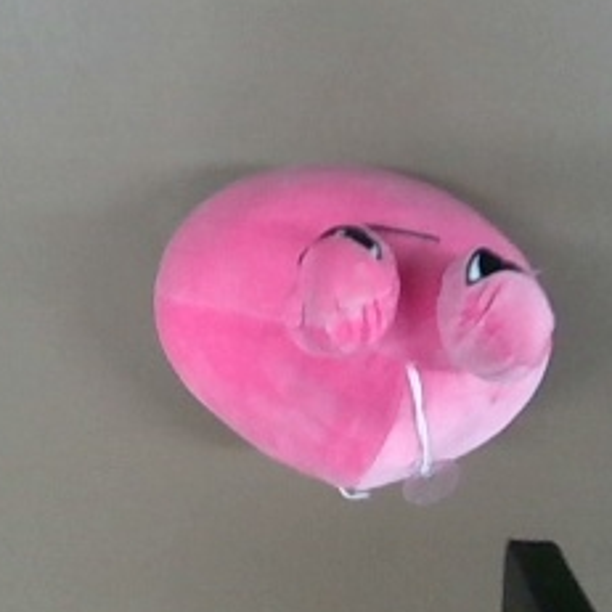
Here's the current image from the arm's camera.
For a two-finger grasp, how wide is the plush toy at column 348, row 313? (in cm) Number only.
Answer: 16.5
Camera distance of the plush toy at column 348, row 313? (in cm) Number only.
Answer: 37.5
